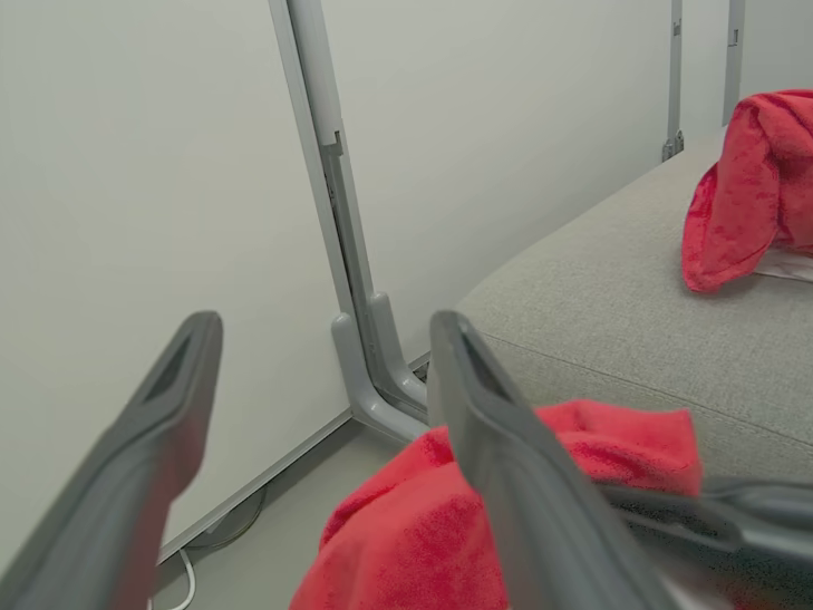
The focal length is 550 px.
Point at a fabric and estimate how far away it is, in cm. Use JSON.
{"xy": [790, 214], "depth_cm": 41.0}
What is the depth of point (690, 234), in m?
0.48
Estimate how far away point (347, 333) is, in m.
0.84
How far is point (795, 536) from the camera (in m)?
0.09
